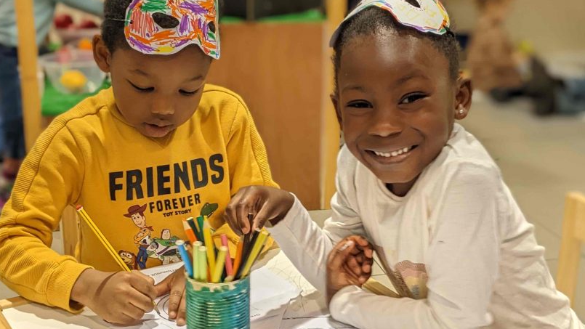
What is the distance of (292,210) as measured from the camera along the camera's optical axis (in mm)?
981

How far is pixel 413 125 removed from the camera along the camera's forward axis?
85cm

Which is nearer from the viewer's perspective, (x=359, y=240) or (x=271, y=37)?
(x=359, y=240)

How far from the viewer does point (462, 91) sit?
91 centimetres

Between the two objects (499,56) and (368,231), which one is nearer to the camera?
(368,231)

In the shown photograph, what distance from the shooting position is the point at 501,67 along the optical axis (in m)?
4.40

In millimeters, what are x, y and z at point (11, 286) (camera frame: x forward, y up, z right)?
(968, -159, -365)

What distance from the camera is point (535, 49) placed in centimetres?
505

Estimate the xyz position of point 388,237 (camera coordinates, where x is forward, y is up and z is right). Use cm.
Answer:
(95, -9, 12)

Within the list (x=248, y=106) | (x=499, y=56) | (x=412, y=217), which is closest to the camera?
(x=412, y=217)

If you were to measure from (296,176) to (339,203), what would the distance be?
302mm

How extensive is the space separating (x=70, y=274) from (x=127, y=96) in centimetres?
25

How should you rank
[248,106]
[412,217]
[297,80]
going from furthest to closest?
[297,80], [248,106], [412,217]

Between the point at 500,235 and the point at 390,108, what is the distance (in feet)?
0.69

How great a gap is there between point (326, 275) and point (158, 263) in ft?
0.91

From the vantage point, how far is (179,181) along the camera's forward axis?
109 cm

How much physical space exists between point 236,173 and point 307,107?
2.58 feet

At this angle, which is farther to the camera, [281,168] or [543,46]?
[543,46]

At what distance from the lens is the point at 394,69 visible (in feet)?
2.72

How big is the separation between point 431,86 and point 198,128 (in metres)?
0.41

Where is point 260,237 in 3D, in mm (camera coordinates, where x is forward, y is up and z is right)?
(761, -76, -33)

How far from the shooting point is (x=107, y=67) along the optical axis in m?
1.04

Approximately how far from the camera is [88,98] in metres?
1.10
